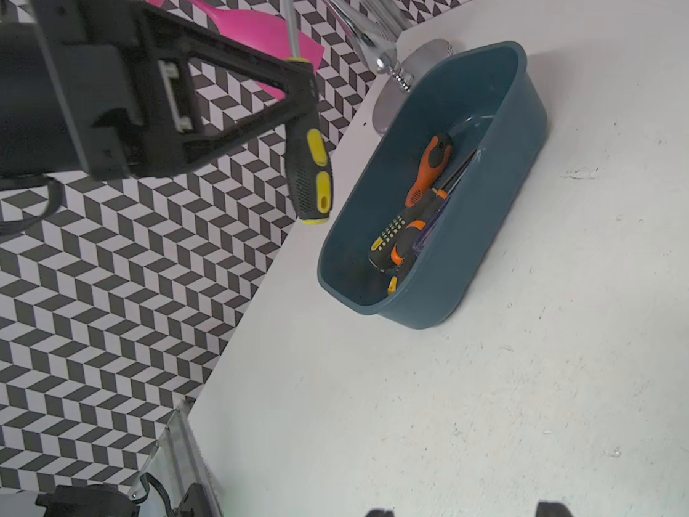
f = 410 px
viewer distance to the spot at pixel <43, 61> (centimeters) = 19.0
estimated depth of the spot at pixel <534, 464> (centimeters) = 21.6
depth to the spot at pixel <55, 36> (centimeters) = 17.8
